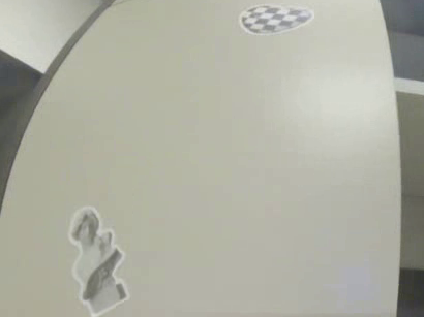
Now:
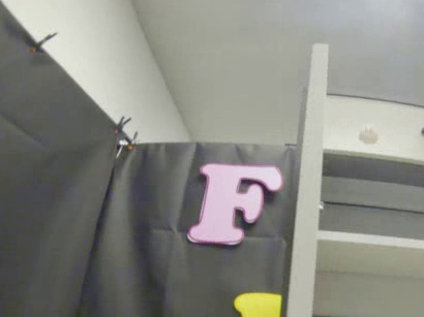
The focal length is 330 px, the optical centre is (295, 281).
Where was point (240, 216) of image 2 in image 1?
hidden
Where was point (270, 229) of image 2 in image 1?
hidden
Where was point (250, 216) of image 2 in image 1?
hidden
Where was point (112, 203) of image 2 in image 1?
hidden
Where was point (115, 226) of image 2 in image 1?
hidden
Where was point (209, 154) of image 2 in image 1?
hidden
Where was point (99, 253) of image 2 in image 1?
hidden
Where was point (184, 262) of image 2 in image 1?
hidden
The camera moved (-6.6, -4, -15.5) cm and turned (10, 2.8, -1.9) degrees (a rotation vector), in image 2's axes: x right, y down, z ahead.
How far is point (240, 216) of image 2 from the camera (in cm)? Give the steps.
In image 1: hidden, so can't triangulate
Depth: about 95.0 cm
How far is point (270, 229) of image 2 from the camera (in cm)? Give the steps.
In image 1: hidden, so can't triangulate
Depth: about 93.1 cm
